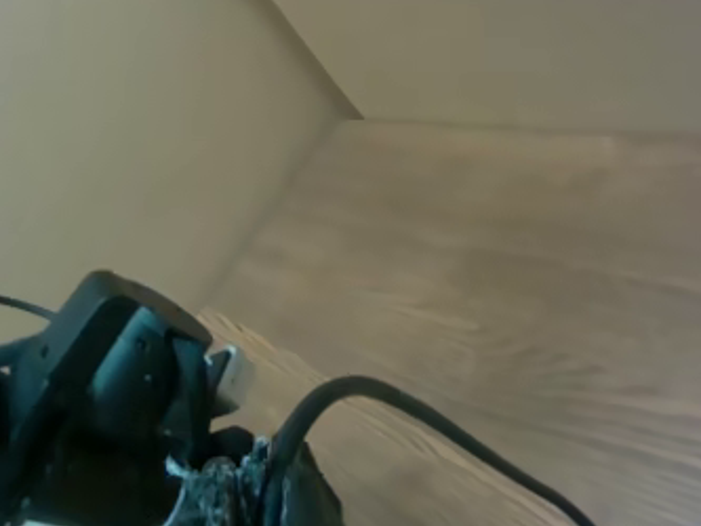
(1) Guess how far the cardboard wall near column 30, row 38 is from the lens. Answer in mm.
Solution: 832 mm
(2) Between point column 478, row 99 and point column 407, row 365, which is at greater depth?
Solution: point column 478, row 99
(3) Which is closest to the camera between point column 569, row 198 and point column 685, row 329?
Solution: point column 685, row 329
(4) Tell me how far into the scene point column 428, row 173 sits, measured from the camera. Answer in mm.
Solution: 912 mm
(5) How far apart are point column 251, row 97 and point column 407, row 365 in real space, point to point (mm)?
Solution: 521 mm
(6) What's the z-distance of point column 137, row 13 from the camera (mm)?
Solution: 909 mm
